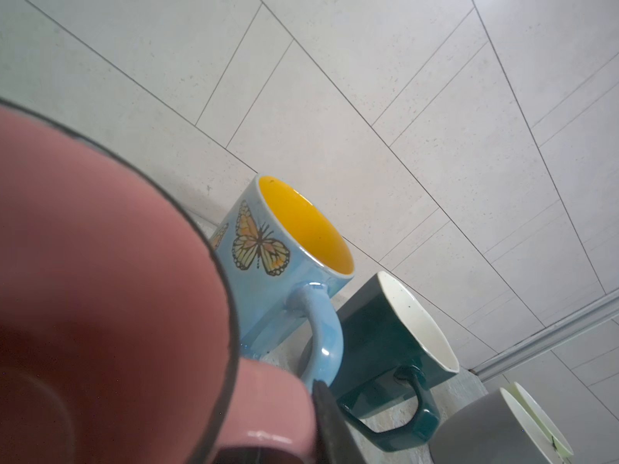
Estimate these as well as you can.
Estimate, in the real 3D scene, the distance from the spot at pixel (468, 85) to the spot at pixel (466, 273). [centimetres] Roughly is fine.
About 33 centimetres.

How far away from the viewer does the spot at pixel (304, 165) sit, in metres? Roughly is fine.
About 0.33 metres.

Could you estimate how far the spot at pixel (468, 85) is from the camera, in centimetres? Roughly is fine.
32 centimetres from the camera.

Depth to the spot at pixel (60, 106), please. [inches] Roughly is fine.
9 inches.

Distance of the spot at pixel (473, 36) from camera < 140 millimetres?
no

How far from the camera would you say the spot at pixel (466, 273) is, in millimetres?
It's about 522 millimetres away.

